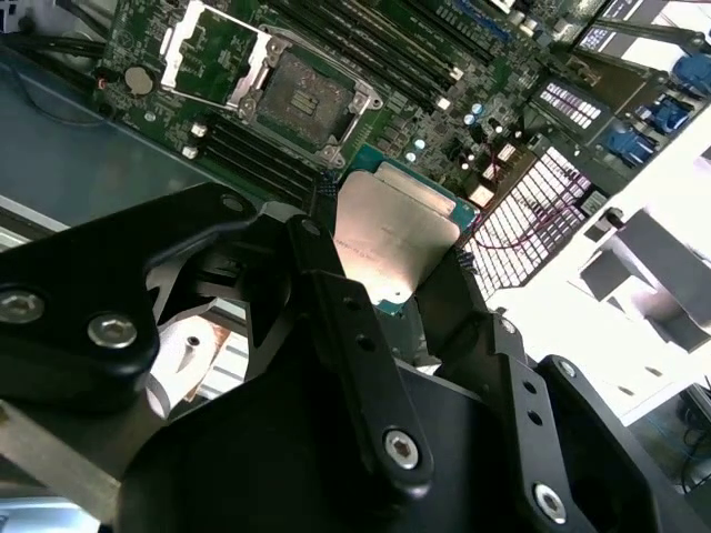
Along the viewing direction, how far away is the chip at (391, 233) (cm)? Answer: 14.7
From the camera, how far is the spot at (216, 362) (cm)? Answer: 52.1
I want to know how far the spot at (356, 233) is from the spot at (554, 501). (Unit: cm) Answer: 9.7
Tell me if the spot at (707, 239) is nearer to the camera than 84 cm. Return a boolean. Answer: true
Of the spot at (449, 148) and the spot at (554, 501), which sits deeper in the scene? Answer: spot at (449, 148)
